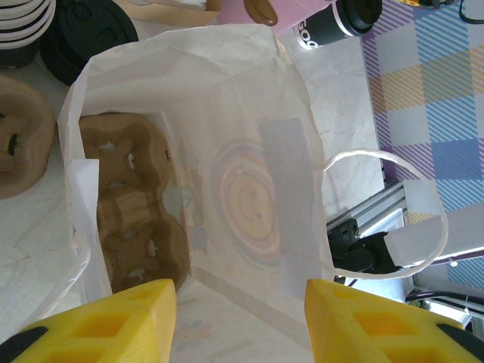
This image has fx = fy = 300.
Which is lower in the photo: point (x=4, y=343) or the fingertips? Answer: Point (x=4, y=343).
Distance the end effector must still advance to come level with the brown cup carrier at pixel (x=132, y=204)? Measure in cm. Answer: 21.7 cm.
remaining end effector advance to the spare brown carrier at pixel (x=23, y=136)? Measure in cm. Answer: 20.6 cm.
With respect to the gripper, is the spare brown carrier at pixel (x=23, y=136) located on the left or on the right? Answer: Left.
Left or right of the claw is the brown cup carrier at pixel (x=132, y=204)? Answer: Left.
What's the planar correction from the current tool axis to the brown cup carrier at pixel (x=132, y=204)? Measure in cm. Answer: Left: 11.6 cm, down: 9.4 cm.
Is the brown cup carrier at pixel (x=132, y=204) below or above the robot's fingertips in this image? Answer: Above.
